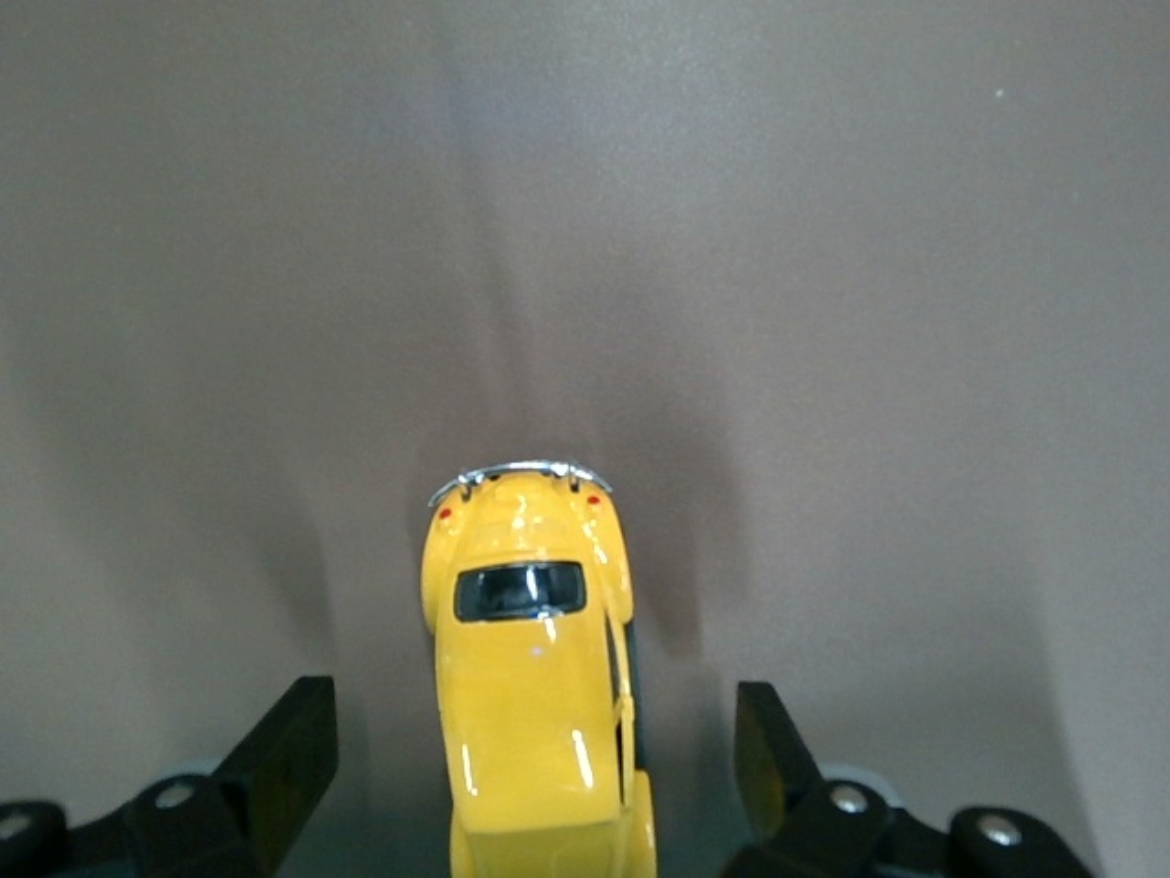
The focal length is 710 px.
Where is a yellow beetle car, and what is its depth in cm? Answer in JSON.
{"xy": [525, 567], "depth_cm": 14.1}
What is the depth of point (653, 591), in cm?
16.9
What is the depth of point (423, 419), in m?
0.16
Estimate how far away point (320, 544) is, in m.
0.17
